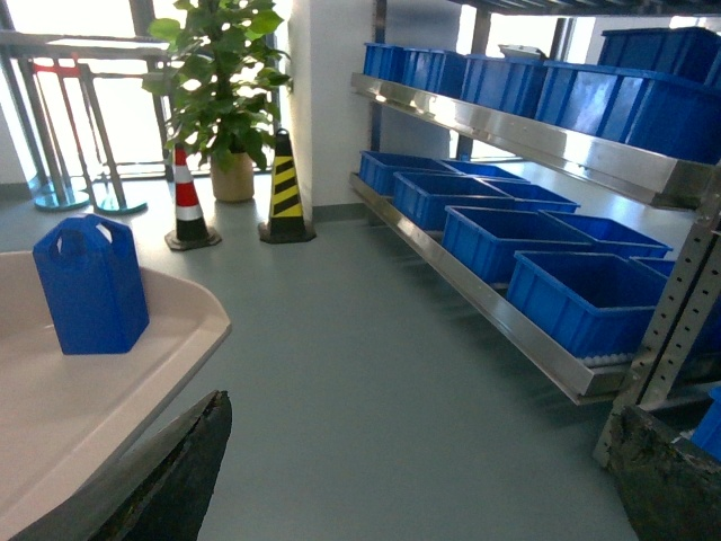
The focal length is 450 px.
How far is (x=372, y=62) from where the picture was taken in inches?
90.69

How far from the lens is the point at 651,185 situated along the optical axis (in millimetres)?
949

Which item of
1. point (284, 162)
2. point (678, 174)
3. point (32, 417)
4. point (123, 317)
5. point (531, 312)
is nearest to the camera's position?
point (32, 417)

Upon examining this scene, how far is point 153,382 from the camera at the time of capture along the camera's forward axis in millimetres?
284

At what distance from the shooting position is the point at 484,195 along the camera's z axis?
2.27m

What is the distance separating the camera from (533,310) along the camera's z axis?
1395mm

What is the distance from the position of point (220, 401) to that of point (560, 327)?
4.368 feet

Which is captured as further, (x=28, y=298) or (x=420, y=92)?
(x=420, y=92)

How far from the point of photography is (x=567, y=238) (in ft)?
5.88

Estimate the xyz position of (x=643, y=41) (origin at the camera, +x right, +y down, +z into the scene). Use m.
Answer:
(0.855, -0.741, 1.403)

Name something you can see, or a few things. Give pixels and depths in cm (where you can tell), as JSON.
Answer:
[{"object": "tray", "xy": [169, 349], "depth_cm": 32.0}, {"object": "potted plant", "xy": [224, 90]}, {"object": "shelf", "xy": [496, 311], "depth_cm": 150.9}]

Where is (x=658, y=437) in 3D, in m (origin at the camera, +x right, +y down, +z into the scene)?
(0.054, 0.030, 0.084)

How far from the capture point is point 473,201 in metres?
2.01

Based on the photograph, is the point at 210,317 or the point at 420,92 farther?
the point at 420,92

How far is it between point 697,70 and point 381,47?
140.2 centimetres

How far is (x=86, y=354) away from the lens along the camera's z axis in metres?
0.31

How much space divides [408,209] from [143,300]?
1839 millimetres

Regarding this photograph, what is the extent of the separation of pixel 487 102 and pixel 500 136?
20.3cm
